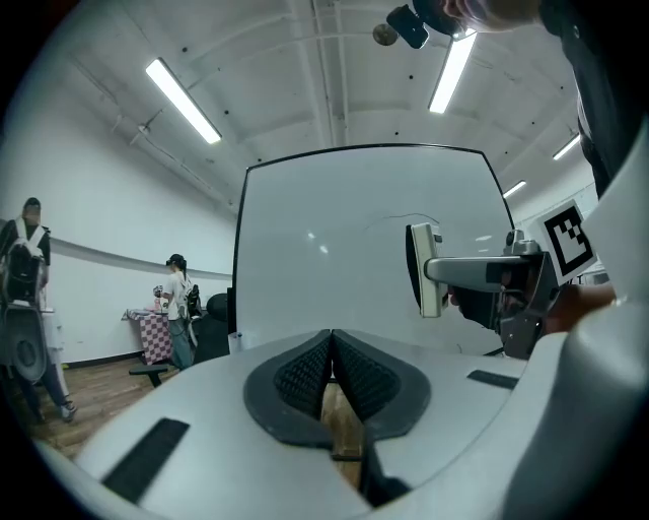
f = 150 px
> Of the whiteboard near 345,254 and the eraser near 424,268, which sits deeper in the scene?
Comparing how far the whiteboard near 345,254 and the eraser near 424,268 are from the camera, the farther is the whiteboard.
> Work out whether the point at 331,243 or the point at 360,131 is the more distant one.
Given the point at 331,243 and the point at 360,131, the farther one from the lens is the point at 360,131.
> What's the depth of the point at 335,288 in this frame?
From where the picture was taken, the point at 335,288 is about 0.545 metres away.
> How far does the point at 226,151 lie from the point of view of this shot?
In this image, the depth of the point at 226,151 is roughly 2.162 metres.
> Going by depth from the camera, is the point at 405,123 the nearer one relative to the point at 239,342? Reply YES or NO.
NO
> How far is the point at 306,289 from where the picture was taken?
The z-distance from the camera to the point at 306,289 is 0.558 metres.
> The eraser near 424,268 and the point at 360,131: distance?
The distance separating the eraser near 424,268 and the point at 360,131 is roughly 3.132 metres.
